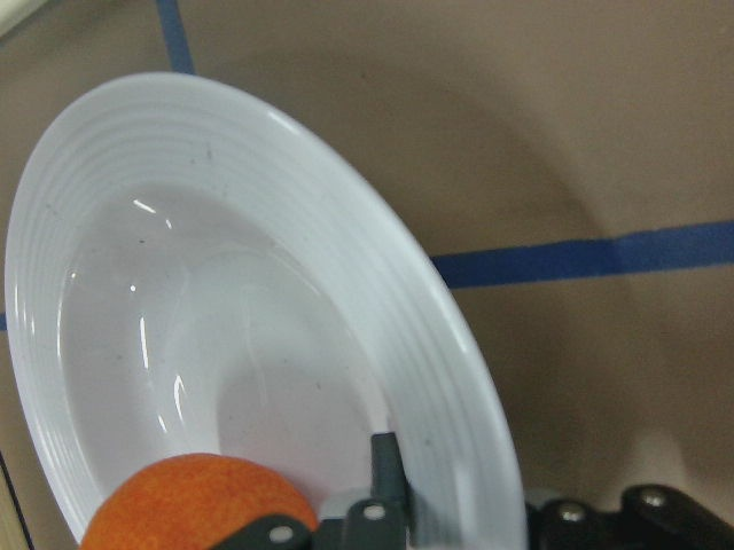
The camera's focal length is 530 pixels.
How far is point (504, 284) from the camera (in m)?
0.144
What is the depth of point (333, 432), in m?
0.178
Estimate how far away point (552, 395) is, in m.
0.145
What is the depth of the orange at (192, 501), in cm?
17.0
